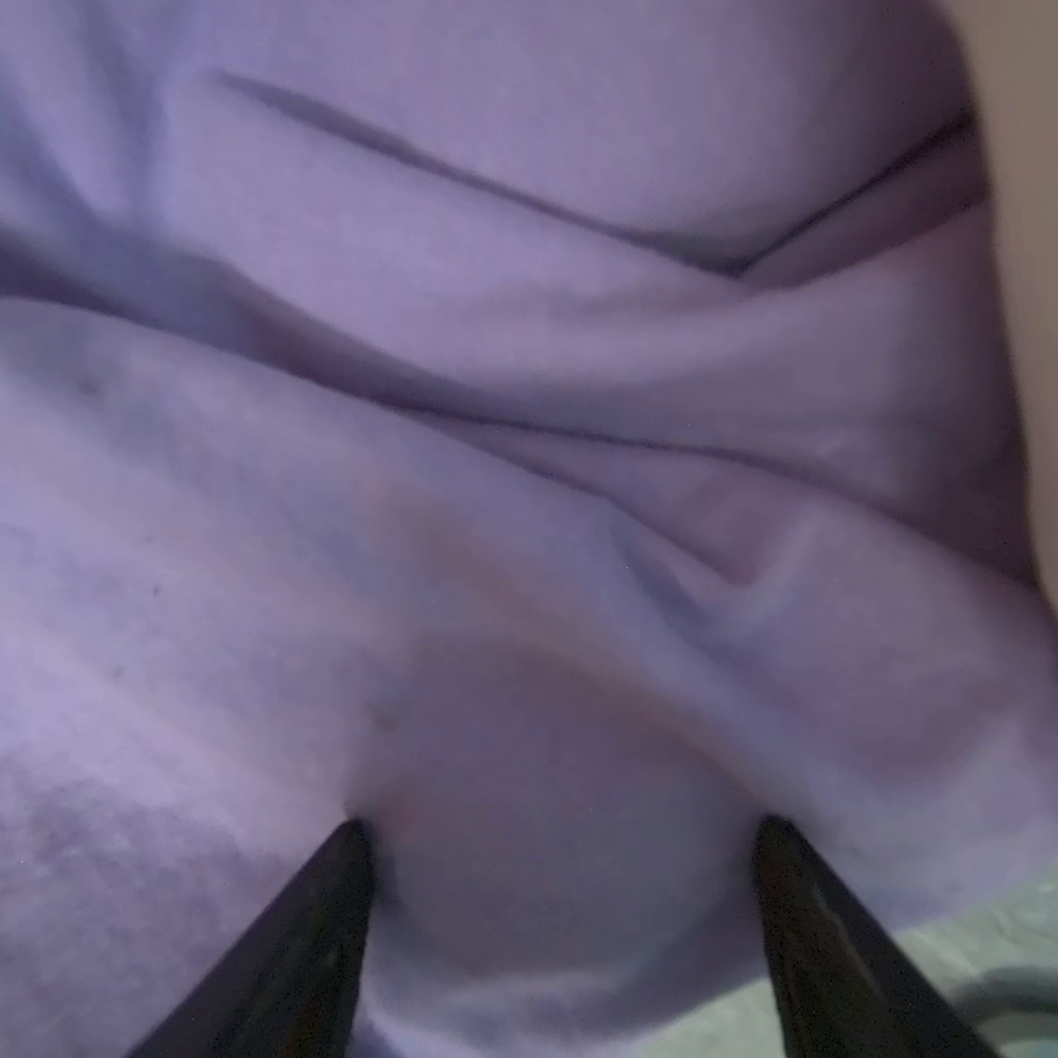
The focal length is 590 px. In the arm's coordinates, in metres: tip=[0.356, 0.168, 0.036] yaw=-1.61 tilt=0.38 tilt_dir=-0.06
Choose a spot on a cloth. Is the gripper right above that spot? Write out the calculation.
Cloth: at (150, 477)
Where the gripper would land: (557, 850)
Error right in the image ≈ -0.054 m
Error up in the image ≈ 0.056 m
Image right, in the arm's axes = (cos(yaw), sin(yaw)) = (cos(-1.61), sin(-1.61)) = (-0.039, -0.999)
Image up, in the arm's axes = (-sin(yaw), cos(yaw)) = (0.999, -0.039)
Move = error right * image right + error up * image up = -0.054 * (-0.039, -0.999) + 0.056 * (0.999, -0.039) = (0.058, 0.052) m
Goal = tip + move = (0.356, 0.168) + (0.058, 0.052) = (0.414, 0.220) m
Length of the move = sqrt(0.058^2 + 0.052^2) = 0.078 m
Lined up (within 0.02 m)? 0.078 >= 0.02, so no
